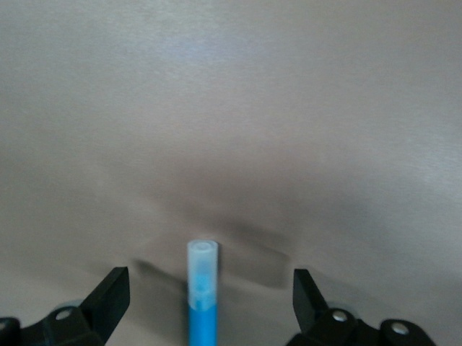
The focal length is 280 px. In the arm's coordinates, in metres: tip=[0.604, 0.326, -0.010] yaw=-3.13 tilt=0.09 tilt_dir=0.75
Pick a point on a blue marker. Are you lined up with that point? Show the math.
Blue marker: pixel (203, 251)
Where the gripper would land: (214, 275)
Error right in the image ~ -0.004 m
Error up in the image ~ 0.021 m
Image right, in the arm's axes = (cos(yaw), sin(yaw)) = (cos(-3.13), sin(-3.13)) = (-1.000, -0.012)
Image up, in the arm's axes = (-sin(yaw), cos(yaw)) = (0.012, -1.000)
Move = error right * image right + error up * image up = -0.004 * (-1.000, -0.012) + 0.021 * (0.012, -1.000) = (0.004, -0.021) m
Target = tip + move = (0.604, 0.326) + (0.004, -0.021) = (0.608, 0.305) m
Length of the move = sqrt(0.004**2 + (-0.021)**2) = 0.021 m
Lined up (within 0.02 m)? 0.021 >= 0.02, so no
